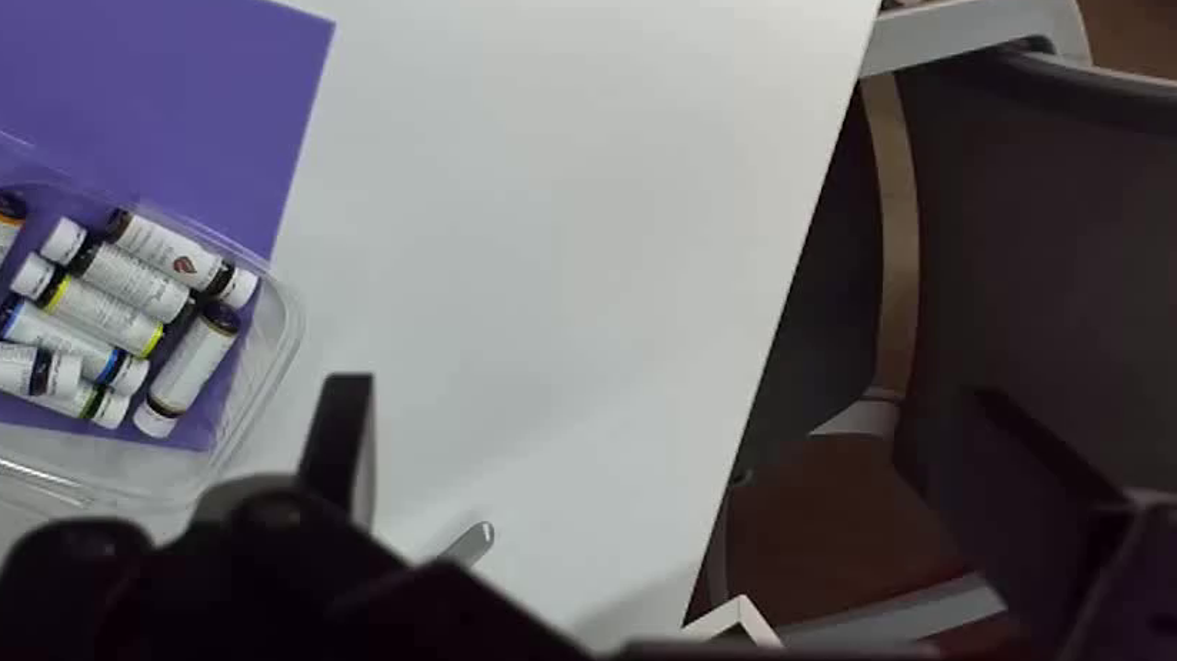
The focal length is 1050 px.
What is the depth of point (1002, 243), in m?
0.87
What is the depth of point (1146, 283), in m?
0.73
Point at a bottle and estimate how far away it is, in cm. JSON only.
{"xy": [139, 237], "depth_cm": 52.0}
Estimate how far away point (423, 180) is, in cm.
57.5
